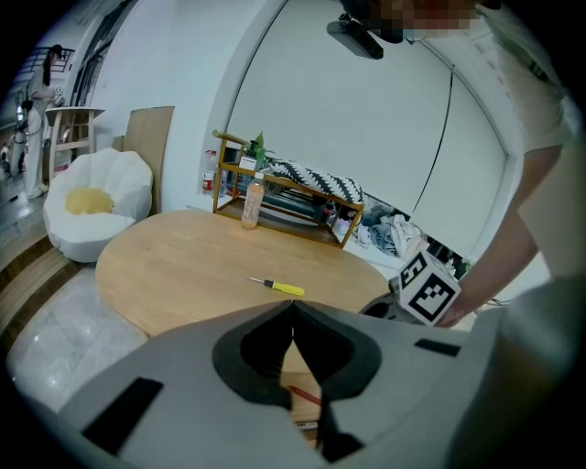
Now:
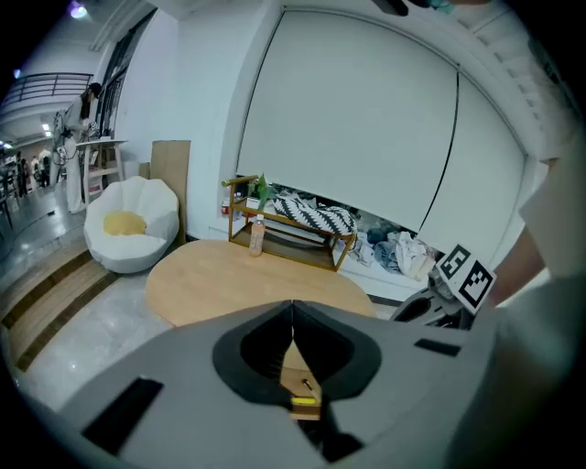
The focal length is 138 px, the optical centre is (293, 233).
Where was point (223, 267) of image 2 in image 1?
[208, 240]
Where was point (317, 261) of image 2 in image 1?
[320, 237]
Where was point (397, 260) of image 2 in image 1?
[394, 242]
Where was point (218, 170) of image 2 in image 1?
[202, 139]
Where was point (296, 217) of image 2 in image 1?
[303, 178]
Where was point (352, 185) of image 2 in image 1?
[350, 163]
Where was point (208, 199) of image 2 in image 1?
[188, 172]
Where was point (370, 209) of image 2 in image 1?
[367, 189]
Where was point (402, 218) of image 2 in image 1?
[396, 201]
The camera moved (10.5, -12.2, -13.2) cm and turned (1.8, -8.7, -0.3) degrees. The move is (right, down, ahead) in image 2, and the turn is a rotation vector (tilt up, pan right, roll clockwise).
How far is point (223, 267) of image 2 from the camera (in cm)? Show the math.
Match in image 1: (208, 240)
Lens distortion: too large to triangulate
Depth ≈ 58.0 cm
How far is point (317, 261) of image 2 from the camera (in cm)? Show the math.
Match in image 1: (320, 237)
Lens distortion: small
Without the rotation = (320, 237) rotated by (-1.8, 8.7, 0.3) degrees = (343, 242)
Shift in x = 343 - 317 = 26 px
Pixels from centre = 343 - 293 = 50 px
Depth = (focal length · move right - pixels from centre · move ahead) / shift = (138 · 10.5 - 50 · (-13.2)) / 26 = (1449 - (-660)) / 26 = 2109 / 26 = 81.1 cm
